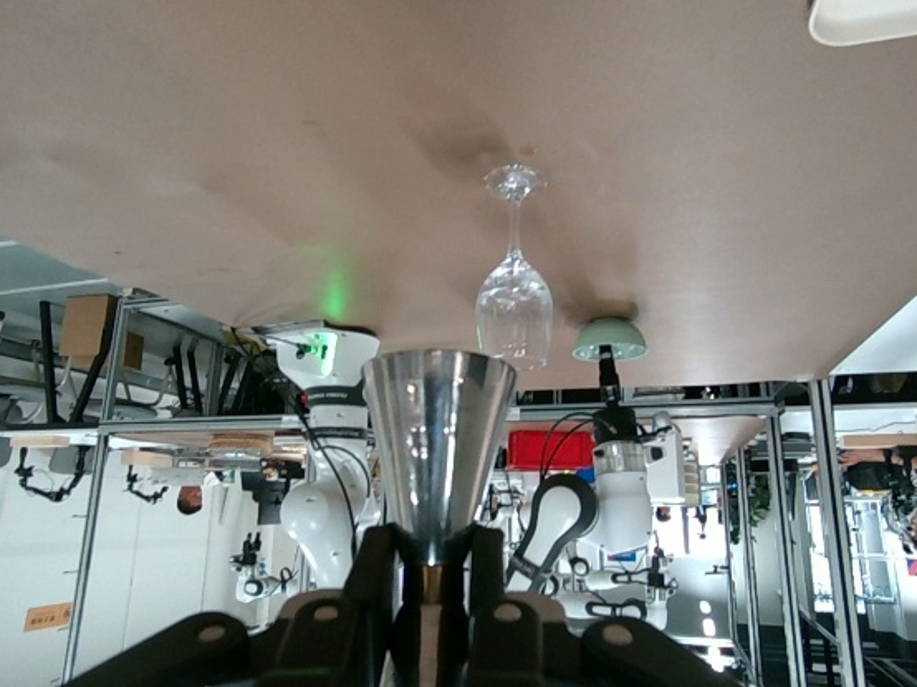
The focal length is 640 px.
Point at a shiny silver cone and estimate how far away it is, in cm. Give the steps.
Pixel: (439, 404)
Edge pixels: (440, 351), (440, 563)
Size in the image = 563 - 351 = 212 px
Real size ≈ 4.8 cm
Distance = focal length * real size / size in the image = 640 * 4.8 / 212 = 14.5 cm
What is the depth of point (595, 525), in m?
0.965
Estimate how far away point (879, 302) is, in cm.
105.4
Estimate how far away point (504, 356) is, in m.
0.622
